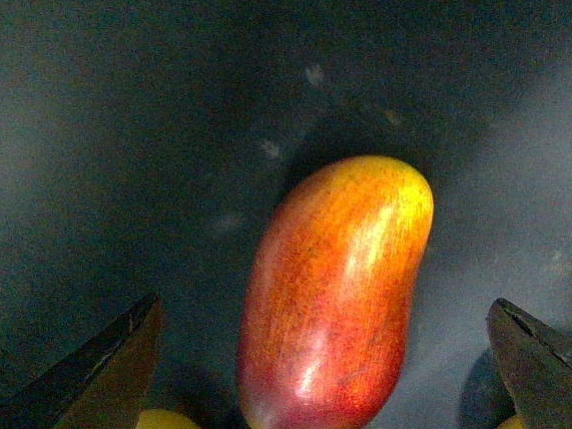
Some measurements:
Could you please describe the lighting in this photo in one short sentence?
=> The scene is dimly lit, with soft highlights on the fruit.
Find the distance between the point at <344, 79> and the red-orange mango at <331, 301>. Roughly is fine.
=> 0.10m
camera to the red-orange mango at <331, 301> distance pls
Roughly is fine.
=> 0.12m
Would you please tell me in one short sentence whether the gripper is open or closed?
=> The gripper is open, with its fingers spread apart.
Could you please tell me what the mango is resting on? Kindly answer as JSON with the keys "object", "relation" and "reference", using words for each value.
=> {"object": "mango", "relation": "on", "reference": "dark surface"}
The point at <41, 309> closer than the point at <285, 297>? Return a boolean.
=> false
Along the viewing direction, how far away is the point at <20, 293>? Roughly is fine.
=> 0.29m
